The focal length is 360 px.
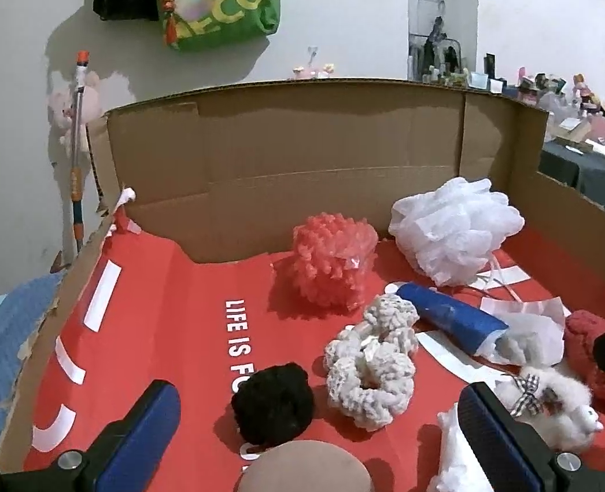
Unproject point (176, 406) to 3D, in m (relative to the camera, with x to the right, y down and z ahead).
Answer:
(-0.042, 0.051, 0.103)

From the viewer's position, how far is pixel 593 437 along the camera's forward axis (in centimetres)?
11.0

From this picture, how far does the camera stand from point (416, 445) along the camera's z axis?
134 mm

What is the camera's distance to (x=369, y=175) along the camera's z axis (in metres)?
0.278

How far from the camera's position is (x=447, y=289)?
245mm

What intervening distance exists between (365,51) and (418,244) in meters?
1.025

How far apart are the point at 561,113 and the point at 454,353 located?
3.658ft

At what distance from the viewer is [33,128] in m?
0.885

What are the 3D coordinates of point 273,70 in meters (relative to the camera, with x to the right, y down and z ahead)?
(-0.093, -0.545, 1.010)

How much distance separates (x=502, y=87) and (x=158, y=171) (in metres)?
1.245

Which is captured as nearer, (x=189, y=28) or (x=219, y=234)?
(x=219, y=234)

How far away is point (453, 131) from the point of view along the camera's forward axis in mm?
274

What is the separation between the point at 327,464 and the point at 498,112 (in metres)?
0.303

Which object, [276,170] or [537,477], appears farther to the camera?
[276,170]

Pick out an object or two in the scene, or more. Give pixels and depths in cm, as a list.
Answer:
- cardboard box (332,159): 26.7 cm
- red liner (181,333): 20.3 cm

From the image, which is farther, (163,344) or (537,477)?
(163,344)

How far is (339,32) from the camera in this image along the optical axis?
98.8 centimetres

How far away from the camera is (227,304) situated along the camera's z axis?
23.8 centimetres
